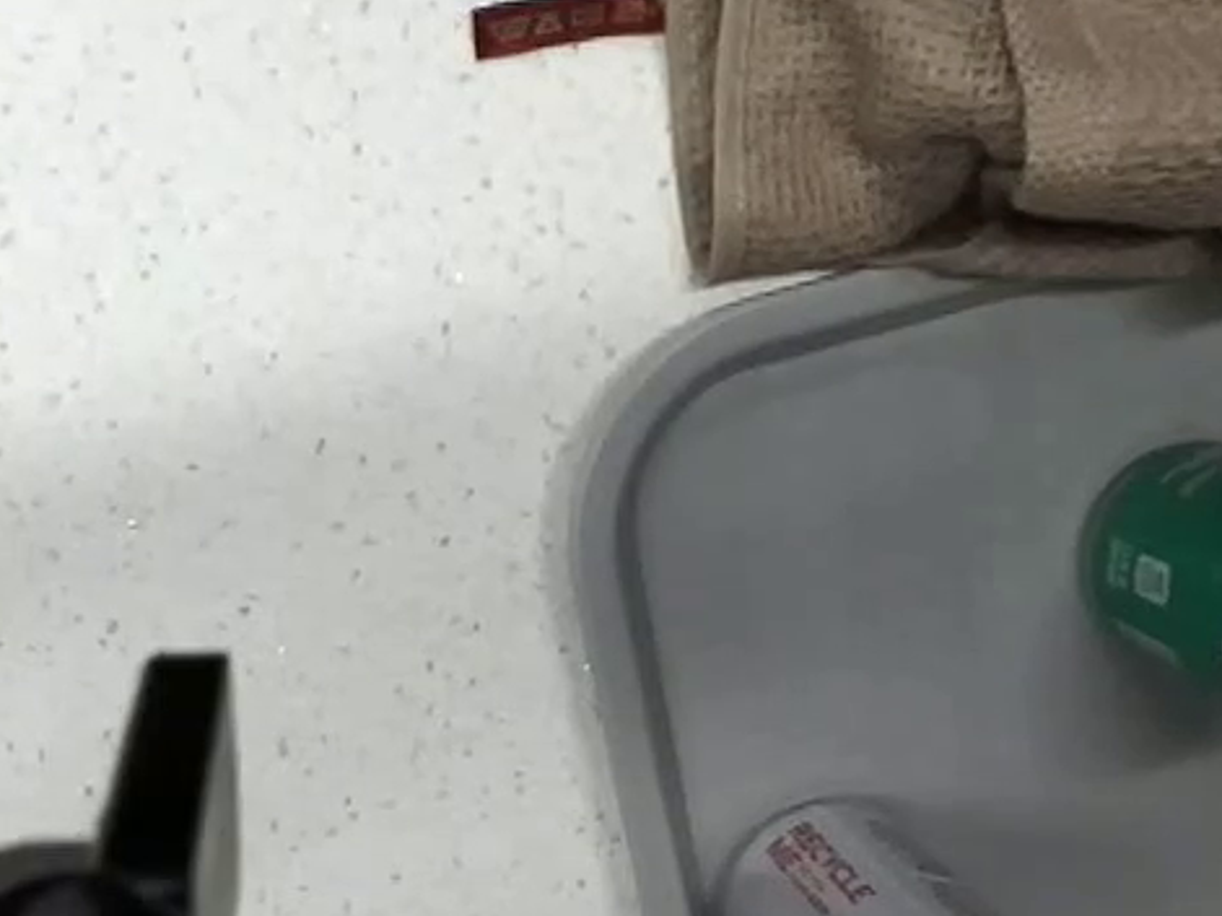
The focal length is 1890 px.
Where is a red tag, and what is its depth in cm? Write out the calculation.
Pixel: (564, 22)
Opposite edges: (471, 36), (661, 3)
Apparent size = sqrt((661 - 471)**2 + (36 - 3)**2) = 193 px
Physical size ~ 4.5 cm
Distance = focal length * physical size / apparent size = 1890 * 4.5 / 193 = 44.1 cm
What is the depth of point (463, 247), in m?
0.442
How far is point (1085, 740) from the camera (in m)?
0.509
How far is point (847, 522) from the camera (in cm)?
47.8
